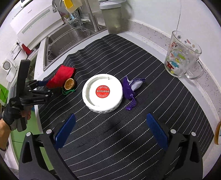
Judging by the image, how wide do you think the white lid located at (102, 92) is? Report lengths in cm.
9 cm
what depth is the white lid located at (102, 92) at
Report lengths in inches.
8 in
